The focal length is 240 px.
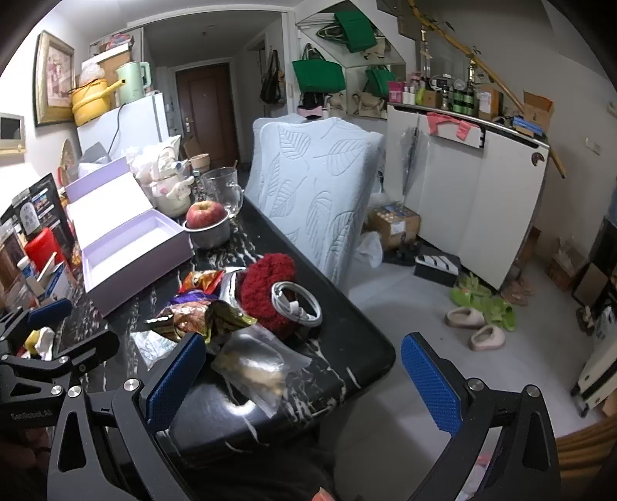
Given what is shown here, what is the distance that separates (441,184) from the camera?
1271 mm

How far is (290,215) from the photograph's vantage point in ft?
1.966

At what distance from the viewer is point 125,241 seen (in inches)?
18.35

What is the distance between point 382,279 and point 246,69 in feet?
11.233

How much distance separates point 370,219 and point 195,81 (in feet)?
11.577

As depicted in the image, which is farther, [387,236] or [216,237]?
[387,236]

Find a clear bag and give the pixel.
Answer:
[258,366]

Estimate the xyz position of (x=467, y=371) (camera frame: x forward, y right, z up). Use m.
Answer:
(0.840, 0.775, -0.512)

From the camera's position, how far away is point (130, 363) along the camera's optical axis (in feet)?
0.773

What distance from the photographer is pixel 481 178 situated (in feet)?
3.292

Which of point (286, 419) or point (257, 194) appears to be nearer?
point (286, 419)

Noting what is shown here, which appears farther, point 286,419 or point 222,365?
point 222,365

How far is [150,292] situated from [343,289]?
0.398 m

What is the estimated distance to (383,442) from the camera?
673 mm

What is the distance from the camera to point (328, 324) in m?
0.289

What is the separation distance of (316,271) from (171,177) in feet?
1.457

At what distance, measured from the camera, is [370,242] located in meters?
1.526

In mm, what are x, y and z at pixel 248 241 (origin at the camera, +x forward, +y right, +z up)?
(450, -105, 41)

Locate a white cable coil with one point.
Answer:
(297, 305)
